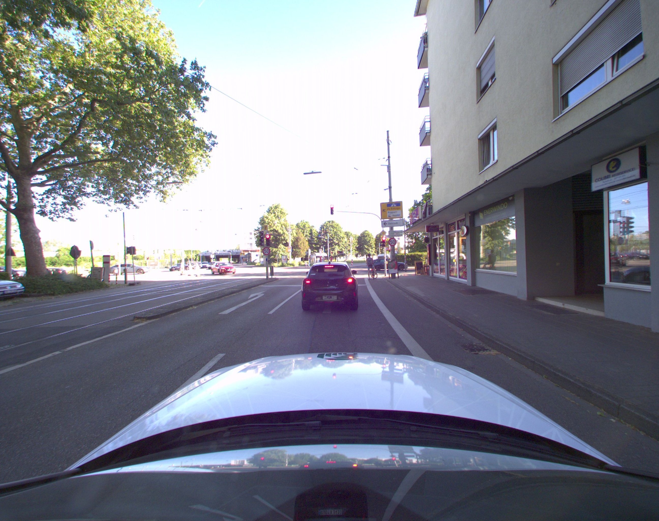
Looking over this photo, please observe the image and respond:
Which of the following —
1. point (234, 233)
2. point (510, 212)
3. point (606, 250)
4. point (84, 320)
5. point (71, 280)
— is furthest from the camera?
point (234, 233)

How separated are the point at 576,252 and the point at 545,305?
2.27 meters

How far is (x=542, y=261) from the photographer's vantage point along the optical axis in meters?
7.00

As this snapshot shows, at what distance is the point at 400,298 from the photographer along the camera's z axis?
365 inches

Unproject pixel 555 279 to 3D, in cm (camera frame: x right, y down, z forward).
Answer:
(625, 58, 695)

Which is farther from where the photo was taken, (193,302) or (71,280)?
(71,280)

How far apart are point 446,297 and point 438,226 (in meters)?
8.12

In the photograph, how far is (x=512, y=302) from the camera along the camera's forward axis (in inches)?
268

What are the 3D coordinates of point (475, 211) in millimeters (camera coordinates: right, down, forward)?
(5920, -1944, 10310)

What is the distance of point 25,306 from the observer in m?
9.94

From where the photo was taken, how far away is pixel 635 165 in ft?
13.7

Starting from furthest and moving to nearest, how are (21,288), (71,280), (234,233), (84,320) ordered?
(234,233) → (71,280) → (21,288) → (84,320)

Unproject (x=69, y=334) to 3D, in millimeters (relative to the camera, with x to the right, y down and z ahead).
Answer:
(-5539, 1555, 5167)

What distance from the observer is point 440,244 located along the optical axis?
15170 millimetres

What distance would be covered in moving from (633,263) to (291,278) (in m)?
17.8

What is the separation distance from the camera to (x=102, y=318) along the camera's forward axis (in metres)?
6.73

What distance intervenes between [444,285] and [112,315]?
472 inches

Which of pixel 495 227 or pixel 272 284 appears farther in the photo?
pixel 272 284

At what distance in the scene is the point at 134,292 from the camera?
1274 centimetres

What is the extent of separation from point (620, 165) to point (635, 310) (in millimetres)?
2581

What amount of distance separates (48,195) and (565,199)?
92.0 ft

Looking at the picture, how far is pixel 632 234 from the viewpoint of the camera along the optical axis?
14.6 ft

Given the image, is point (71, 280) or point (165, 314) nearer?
point (165, 314)
